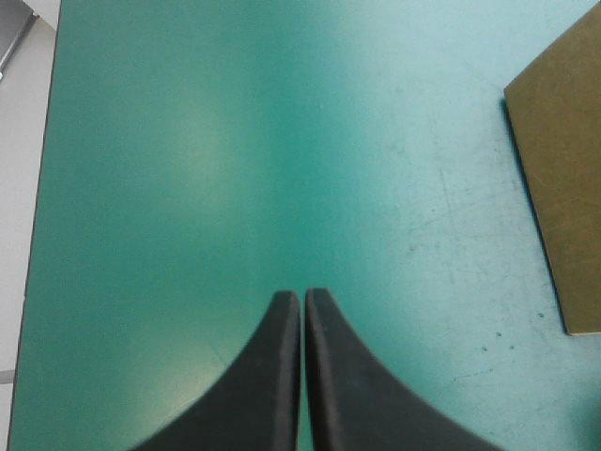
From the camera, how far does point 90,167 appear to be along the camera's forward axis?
37.8 cm

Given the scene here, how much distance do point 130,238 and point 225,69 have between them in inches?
6.11

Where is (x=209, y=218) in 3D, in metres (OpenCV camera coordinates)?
(-0.065, 0.012, 0.349)

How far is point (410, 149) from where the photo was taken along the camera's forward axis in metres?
0.338

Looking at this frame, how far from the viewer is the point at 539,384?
0.286 meters

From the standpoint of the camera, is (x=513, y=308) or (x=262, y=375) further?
(x=513, y=308)

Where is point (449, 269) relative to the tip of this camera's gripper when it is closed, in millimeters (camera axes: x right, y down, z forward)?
(100, 13, 192)

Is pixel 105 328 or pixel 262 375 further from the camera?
pixel 105 328

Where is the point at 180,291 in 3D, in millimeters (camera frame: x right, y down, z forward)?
(-84, 65, 336)

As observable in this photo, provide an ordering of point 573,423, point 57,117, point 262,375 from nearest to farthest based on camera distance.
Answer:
point 262,375 < point 573,423 < point 57,117

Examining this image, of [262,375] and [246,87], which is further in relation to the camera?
[246,87]

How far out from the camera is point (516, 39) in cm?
34.7

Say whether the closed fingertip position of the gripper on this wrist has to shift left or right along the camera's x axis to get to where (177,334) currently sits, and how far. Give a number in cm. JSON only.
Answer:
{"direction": "left", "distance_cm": 8.6}

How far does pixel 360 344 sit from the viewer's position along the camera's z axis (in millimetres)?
89

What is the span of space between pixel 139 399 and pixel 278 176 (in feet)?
0.601

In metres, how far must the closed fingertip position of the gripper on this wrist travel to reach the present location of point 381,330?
0.203

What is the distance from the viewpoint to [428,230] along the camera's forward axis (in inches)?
12.62

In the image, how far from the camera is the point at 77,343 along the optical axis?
0.336 metres

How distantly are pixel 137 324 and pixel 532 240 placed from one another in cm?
27.8

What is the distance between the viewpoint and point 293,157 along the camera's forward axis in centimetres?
35.2

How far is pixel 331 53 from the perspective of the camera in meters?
0.371

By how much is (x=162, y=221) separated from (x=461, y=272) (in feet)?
0.716

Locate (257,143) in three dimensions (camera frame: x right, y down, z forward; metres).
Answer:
(-0.030, -0.046, 0.360)

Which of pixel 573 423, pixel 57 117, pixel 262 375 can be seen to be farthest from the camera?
pixel 57 117

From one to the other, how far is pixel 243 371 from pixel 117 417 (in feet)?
0.949

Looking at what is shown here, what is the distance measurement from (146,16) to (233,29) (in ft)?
0.271

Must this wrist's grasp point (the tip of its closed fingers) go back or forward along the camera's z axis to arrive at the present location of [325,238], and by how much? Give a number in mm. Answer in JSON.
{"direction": "forward", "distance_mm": 210}
